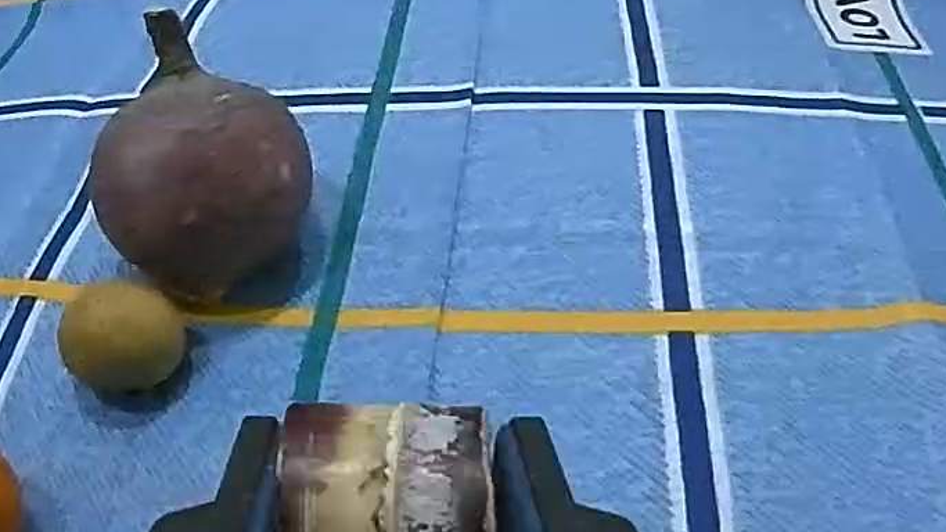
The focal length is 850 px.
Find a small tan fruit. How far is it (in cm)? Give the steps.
Pixel: (117, 329)
Endpoints: (122, 281), (122, 392)
Size in the image = 392 − 281 = 111 px
Actual size ≈ 2.3 cm
Depth = focal length × actual size / size in the image = 850 × 2.3 / 111 = 17.6 cm
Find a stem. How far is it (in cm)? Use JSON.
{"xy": [164, 21], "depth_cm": 18.5}
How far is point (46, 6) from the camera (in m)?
0.323
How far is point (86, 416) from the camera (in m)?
0.172
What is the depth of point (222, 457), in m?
0.161
